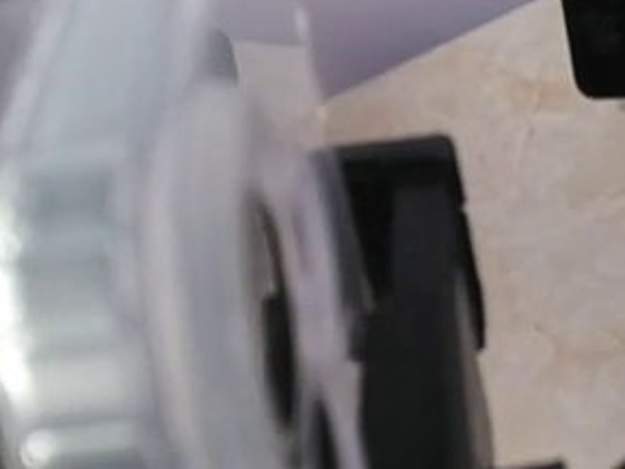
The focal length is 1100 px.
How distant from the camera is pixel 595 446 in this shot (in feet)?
1.461

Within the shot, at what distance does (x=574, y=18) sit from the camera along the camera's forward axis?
1.800 feet

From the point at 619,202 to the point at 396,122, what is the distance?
0.570 ft

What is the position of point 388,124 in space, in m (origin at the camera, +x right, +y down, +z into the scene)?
(0.046, -0.067, 0.667)

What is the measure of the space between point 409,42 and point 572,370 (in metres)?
0.340

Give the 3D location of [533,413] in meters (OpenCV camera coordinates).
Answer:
(0.096, 0.078, 0.471)

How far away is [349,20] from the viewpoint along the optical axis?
738 mm

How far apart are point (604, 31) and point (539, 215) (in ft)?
0.326

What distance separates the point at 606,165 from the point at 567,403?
0.479ft

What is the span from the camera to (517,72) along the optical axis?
64.2 cm

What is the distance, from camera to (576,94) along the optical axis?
60.5 centimetres

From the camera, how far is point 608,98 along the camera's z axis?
0.561 meters

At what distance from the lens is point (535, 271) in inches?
20.85

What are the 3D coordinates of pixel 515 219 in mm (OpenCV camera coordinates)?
(104, -8, 559)

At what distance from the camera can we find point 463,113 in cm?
64.0

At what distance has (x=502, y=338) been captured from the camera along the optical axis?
0.510 metres
